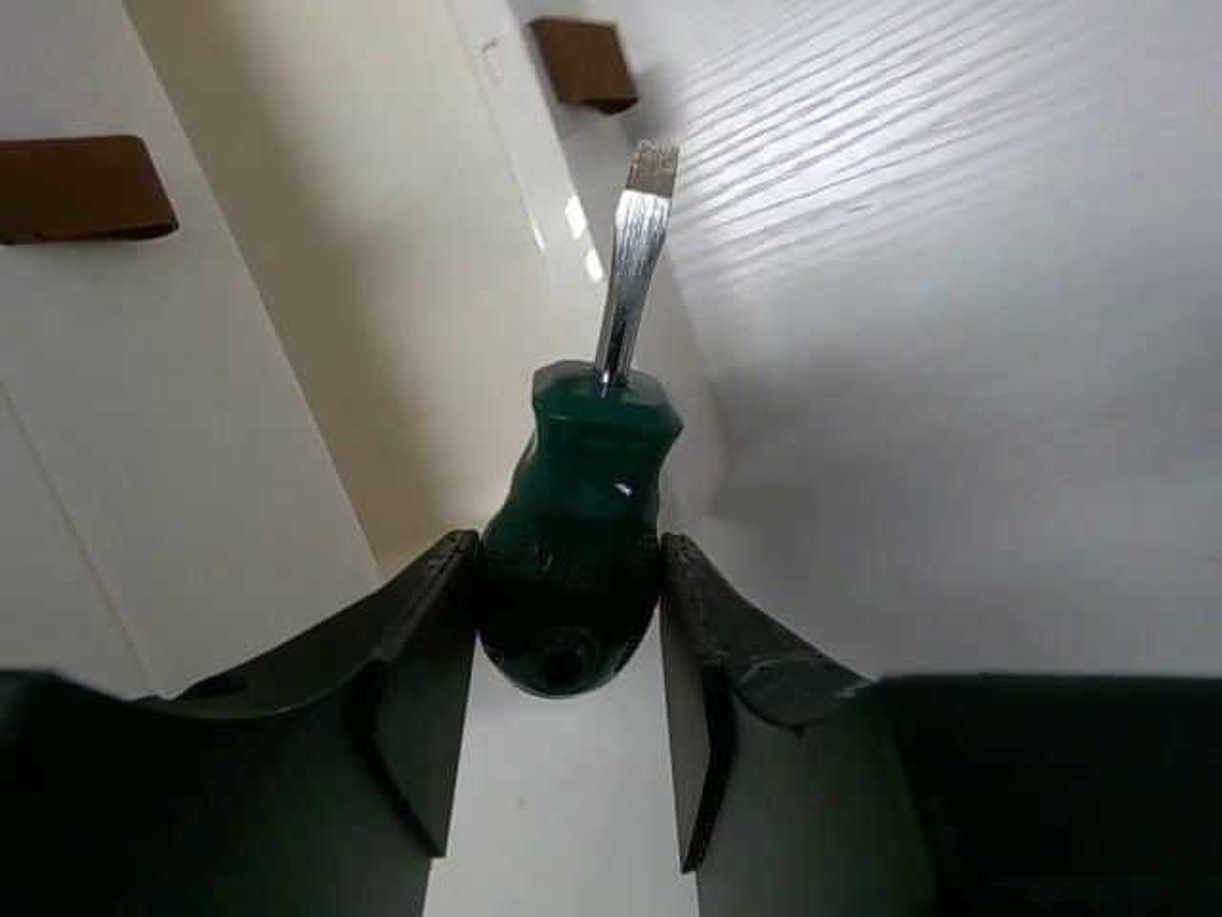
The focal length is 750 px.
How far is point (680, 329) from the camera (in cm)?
24.9
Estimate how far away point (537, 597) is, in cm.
13.3
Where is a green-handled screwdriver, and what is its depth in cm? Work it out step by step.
Location: (569, 554)
Endpoints: (536, 411), (679, 429)
Span in pixels = √((679 - 536)² + (429 - 411)²) = 144 px
Physical span ≈ 2.5 cm
Distance = focal length · physical span / span in pixels = 750 · 2.5 / 144 = 13.0 cm
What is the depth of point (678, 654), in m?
0.10
